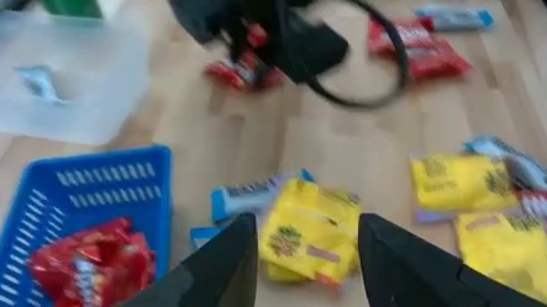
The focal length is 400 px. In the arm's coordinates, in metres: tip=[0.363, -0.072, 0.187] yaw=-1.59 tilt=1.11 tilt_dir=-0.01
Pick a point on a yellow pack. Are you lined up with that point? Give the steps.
Yellow pack: at (305, 231)
Where the gripper would land if lowered vertically: below the picture
Gap right in the picture ≈ 0.011 m
Gap up in the picture ≈ 0.101 m
Picture right, in the arm's axes = (cos(yaw), sin(yaw)) = (cos(-1.59), sin(-1.59)) = (-0.019, -1.000)
Picture up, in the arm's axes = (-sin(yaw), cos(yaw)) = (1.000, -0.019)
Move = gap right × picture right + gap up × picture up = 0.011 × (-0.019, -1.000) + 0.101 × (1.000, -0.019) = (0.101, -0.013) m
Goal = tip + move = (0.363, -0.072) + (0.101, -0.013) = (0.464, -0.085) m
Distance to move = √(0.101² + (-0.013)²) = 0.102 m
Lined up (within 0.02 m)? 0.102 ≥ 0.02, so no
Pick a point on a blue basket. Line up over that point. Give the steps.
Blue basket: at (116, 176)
Where the gripper would land if lowered vertically: below the picture
Gap right in the picture ≈ -0.138 m
Gap up in the picture ≈ 0.150 m
Picture right, in the arm's axes = (cos(yaw), sin(yaw)) = (cos(-1.59), sin(-1.59)) = (-0.019, -1.000)
Picture up, in the arm's axes = (-sin(yaw), cos(yaw)) = (1.000, -0.019)
Move = gap right × picture right + gap up × picture up = -0.138 × (-0.019, -1.000) + 0.150 × (1.000, -0.019) = (0.153, 0.135) m
Goal = tip + move = (0.363, -0.072) + (0.153, 0.135) = (0.516, 0.063) m
Distance to move = √(0.153² + 0.135²) = 0.204 m
Already lined up (within 0.02 m)? 0.204 ≥ 0.02, so no
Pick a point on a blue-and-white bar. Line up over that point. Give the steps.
Blue-and-white bar: at (252, 192)
Where the gripper would land if lowered vertically: below the picture
Gap right in the picture ≈ -0.030 m
Gap up in the picture ≈ 0.149 m
Picture right, in the arm's axes = (cos(yaw), sin(yaw)) = (cos(-1.59), sin(-1.59)) = (-0.019, -1.000)
Picture up, in the arm's axes = (-sin(yaw), cos(yaw)) = (1.000, -0.019)
Move = gap right × picture right + gap up × picture up = -0.030 × (-0.019, -1.000) + 0.149 × (1.000, -0.019) = (0.150, 0.027) m
Goal = tip + move = (0.363, -0.072) + (0.150, 0.027) = (0.513, -0.045) m
Distance to move = √(0.150² + 0.027²) = 0.152 m
Already lined up (within 0.02 m)? 0.152 ≥ 0.02, so no
